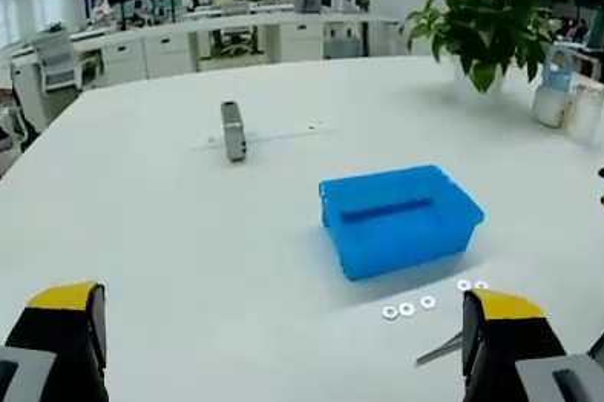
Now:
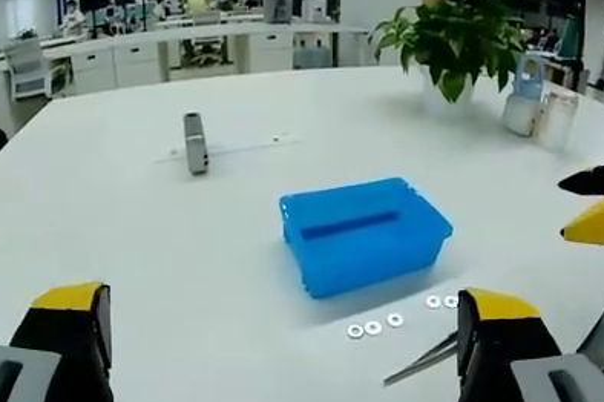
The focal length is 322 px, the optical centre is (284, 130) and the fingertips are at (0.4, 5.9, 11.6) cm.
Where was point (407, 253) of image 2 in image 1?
[440, 238]
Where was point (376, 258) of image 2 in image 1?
[411, 241]
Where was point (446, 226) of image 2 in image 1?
[478, 212]
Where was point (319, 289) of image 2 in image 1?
[356, 271]
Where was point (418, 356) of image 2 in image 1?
[449, 337]
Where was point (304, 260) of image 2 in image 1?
[342, 243]
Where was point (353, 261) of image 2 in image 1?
[389, 244]
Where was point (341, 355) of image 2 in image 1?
[373, 336]
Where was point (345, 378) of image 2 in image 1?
[375, 359]
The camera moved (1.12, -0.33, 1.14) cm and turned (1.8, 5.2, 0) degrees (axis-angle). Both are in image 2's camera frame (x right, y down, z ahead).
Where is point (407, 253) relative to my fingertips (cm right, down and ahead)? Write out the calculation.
Same point in image 1: (440, 238)
Lens distortion: too large to triangulate
Estimated depth: about 29.9 cm
Right of the camera: about 12.6 cm
Down from the camera: about 12.8 cm
From the fingertips = (right, down, depth) - fingertips = (12.6, 12.8, 29.9) - (0.4, 5.9, 11.6) = (12.2, 6.9, 18.3) cm
Between the fingers? no
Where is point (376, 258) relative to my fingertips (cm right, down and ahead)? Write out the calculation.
Same point in image 1: (411, 241)
Lens distortion: too large to triangulate
Estimated depth: about 28.7 cm
Right of the camera: about 8.9 cm
Down from the camera: about 12.4 cm
From the fingertips = (right, down, depth) - fingertips = (8.9, 12.4, 28.7) - (0.4, 5.9, 11.6) = (8.5, 6.5, 17.1) cm
Between the fingers? no
